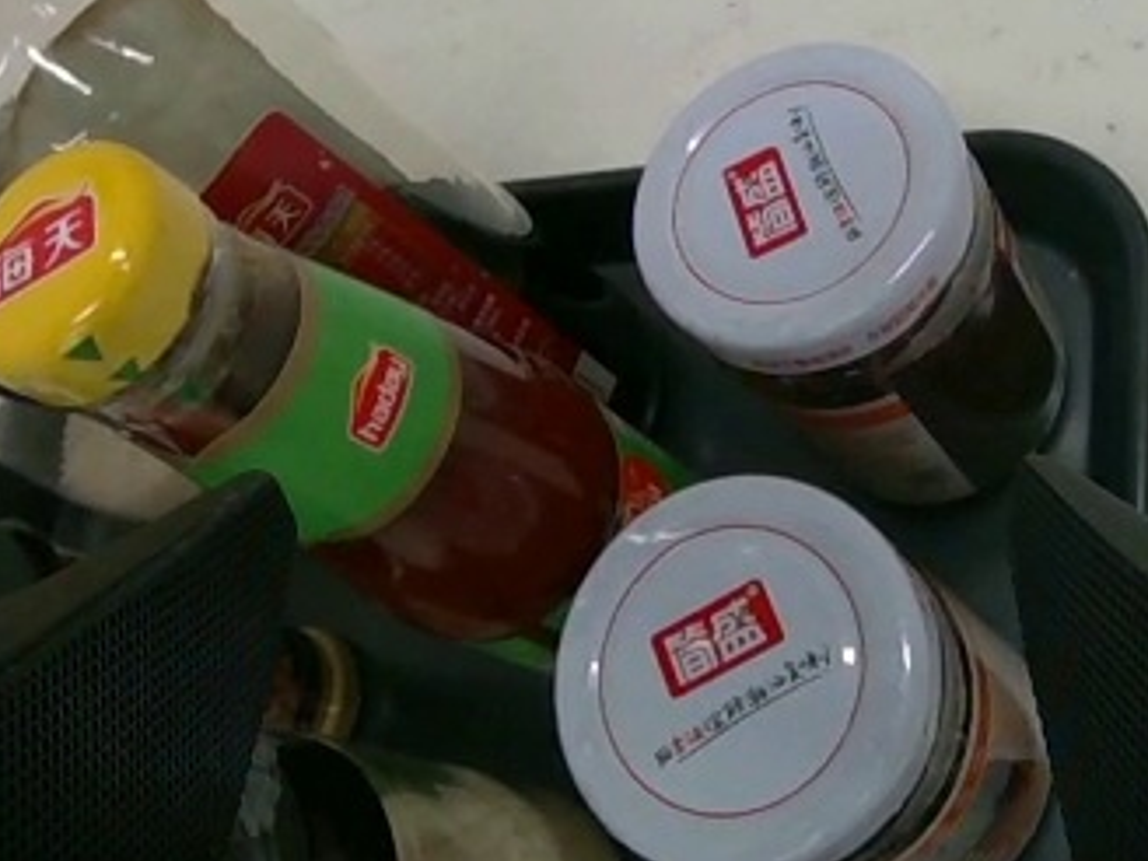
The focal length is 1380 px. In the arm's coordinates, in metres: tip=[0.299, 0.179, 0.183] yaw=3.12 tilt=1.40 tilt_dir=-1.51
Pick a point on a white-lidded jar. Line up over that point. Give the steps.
White-lidded jar: pixel (792, 715)
Spot straight below the gripper: (863, 650)
Offset right in the image ≈ -0.012 m
Offset up in the image ≈ -0.008 m
Image right, in the arm's axes = (cos(yaw), sin(yaw)) = (cos(3.12), sin(3.12)) = (-1.000, 0.022)
Image up, in the arm's axes = (-sin(yaw), cos(yaw)) = (-0.022, -1.000)
Move = offset right · image right + offset up · image up = -0.012 · (-1.000, 0.022) + (-0.008) · (-0.022, -1.000) = (0.012, 0.008) m
Goal = tip + move = (0.299, 0.179) + (0.012, 0.008) = (0.311, 0.187) m
Length of the move = √(0.012² + 0.008²) = 0.014 m
Lined up already (within 0.02 m)? 0.014 < 0.02, so yes
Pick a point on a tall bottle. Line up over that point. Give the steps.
Tall bottle: pixel (36, 22)
Spot straight below the gripper: (863, 650)
Offset right in the image ≈ -0.090 m
Offset up in the image ≈ 0.083 m
Image right, in the arm's axes = (cos(yaw), sin(yaw)) = (cos(3.12), sin(3.12)) = (-1.000, 0.022)
Image up, in the arm's axes = (-sin(yaw), cos(yaw)) = (-0.022, -1.000)
Move = offset right · image right + offset up · image up = -0.090 · (-1.000, 0.022) + 0.083 · (-0.022, -1.000) = (0.088, -0.085) m
Goal = tip + move = (0.299, 0.179) + (0.088, -0.085) = (0.387, 0.094) m
Length of the move = √(0.088² + (-0.085)²) = 0.122 m
Lined up already (within 0.02 m)? 0.122 ≥ 0.02, so no
